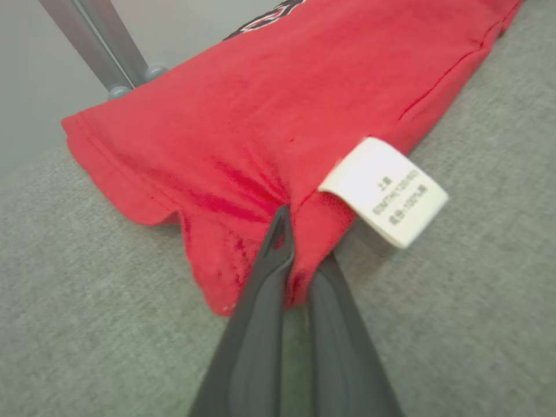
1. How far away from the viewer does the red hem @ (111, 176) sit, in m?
The distance from the camera to the red hem @ (111, 176) is 0.137 meters.
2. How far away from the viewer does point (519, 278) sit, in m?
The distance from the camera to point (519, 278) is 0.084 meters.
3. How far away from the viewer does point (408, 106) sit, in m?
The distance from the camera to point (408, 106) is 0.118 meters.
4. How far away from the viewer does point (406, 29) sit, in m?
The distance from the camera to point (406, 29) is 0.143 meters.
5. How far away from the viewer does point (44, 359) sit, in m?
The distance from the camera to point (44, 359) is 0.098 meters.
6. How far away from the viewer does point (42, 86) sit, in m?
The distance from the camera to point (42, 86) is 0.382 meters.
